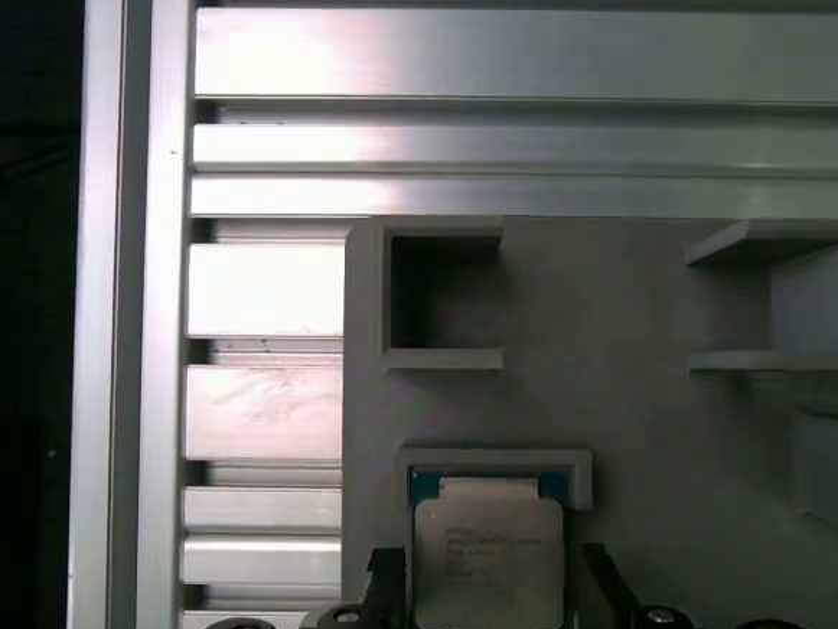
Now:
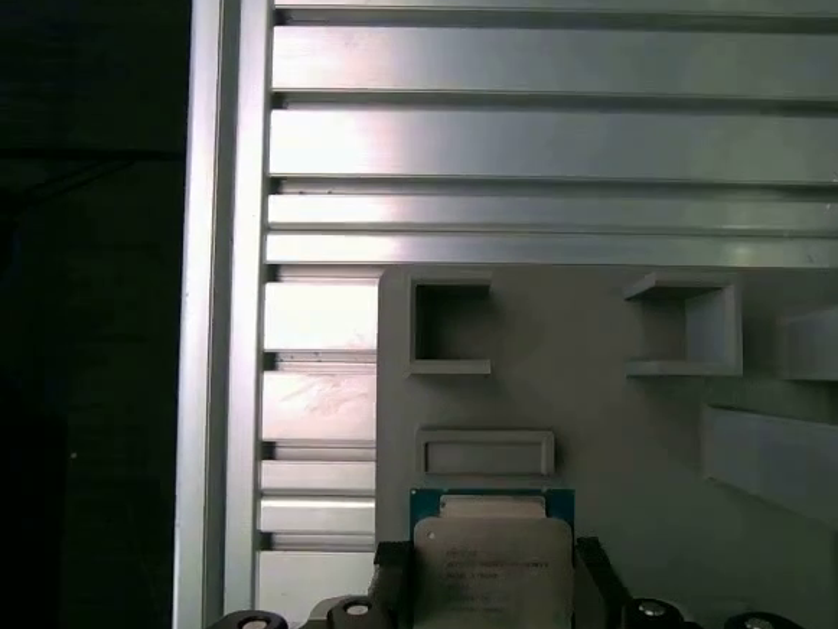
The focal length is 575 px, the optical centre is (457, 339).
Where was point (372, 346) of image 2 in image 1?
[337, 331]
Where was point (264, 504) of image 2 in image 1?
[189, 546]
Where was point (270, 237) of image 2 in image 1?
[197, 182]
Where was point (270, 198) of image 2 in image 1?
[196, 129]
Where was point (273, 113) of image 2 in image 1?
[201, 10]
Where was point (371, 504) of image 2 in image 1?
[335, 545]
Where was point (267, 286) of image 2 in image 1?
[193, 248]
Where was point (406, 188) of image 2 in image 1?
[383, 115]
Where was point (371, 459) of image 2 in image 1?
[336, 485]
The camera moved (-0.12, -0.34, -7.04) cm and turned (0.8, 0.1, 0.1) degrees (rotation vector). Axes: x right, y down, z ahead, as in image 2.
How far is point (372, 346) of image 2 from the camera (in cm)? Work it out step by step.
Match in image 1: (337, 331)
Lens distortion: small
With the camera's turn undone = (337, 331) rotated by (-0.8, -0.1, -0.1) degrees = (336, 339)
Disparity in x = 336 - 372 = -36 px
Pixels from centre = 336 - 457 = -121 px
Depth = (focal length · move right - pixels from centre · move ahead) / disparity = (575 · (-0.12) - (-121) · (-7.04)) / (-36) = (-69 - 851.84) / (-36) = -920.84 / (-36) = 25.6 cm
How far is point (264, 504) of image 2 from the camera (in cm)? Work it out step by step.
Match in image 1: (189, 546)
Lens distortion: small
With the camera's turn undone = (189, 546) rotated by (-0.8, -0.1, -0.1) degrees = (187, 556)
Disparity in x = 187 - 264 = -77 px
Pixels from centre = 187 - 457 = -270 px
Depth = (focal length · move right - pixels from centre · move ahead) / disparity = (575 · (-0.12) - (-270) · (-7.04)) / (-77) = (-69 - 1900.8) / (-77) = -1969.8 / (-77) = 25.6 cm
